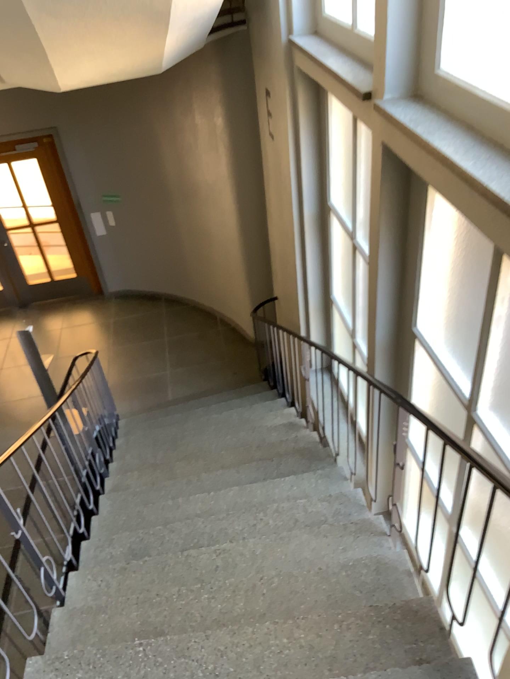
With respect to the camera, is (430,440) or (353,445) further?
(353,445)

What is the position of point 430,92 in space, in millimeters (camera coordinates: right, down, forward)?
(686, -931, 2211)

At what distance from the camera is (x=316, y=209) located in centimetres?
436

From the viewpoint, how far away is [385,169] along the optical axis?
8.38ft

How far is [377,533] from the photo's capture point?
2.89 meters

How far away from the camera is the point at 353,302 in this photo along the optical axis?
4.11 metres

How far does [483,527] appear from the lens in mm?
1917

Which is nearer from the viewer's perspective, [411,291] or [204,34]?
[411,291]

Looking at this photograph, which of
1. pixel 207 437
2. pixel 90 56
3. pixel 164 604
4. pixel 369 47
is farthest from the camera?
pixel 207 437

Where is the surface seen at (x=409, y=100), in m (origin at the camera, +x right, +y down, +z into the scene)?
(0.63, -0.95, 2.33)

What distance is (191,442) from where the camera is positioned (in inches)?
185

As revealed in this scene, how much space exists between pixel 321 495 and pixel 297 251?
2141 mm

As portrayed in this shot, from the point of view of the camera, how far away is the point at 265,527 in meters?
3.10

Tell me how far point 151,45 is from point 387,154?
2.16 metres

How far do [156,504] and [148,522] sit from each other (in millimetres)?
249

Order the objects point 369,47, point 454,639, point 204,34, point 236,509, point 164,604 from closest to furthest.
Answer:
point 454,639 < point 164,604 < point 369,47 < point 236,509 < point 204,34

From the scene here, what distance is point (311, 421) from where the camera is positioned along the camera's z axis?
4.58 m

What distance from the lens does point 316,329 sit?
15.9 ft

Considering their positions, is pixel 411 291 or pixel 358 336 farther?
pixel 358 336

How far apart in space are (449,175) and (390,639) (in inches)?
66.3

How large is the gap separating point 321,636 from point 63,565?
1.33 meters

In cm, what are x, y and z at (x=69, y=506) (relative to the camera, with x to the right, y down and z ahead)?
(-101, 95, 311)

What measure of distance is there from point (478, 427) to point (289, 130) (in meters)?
2.72
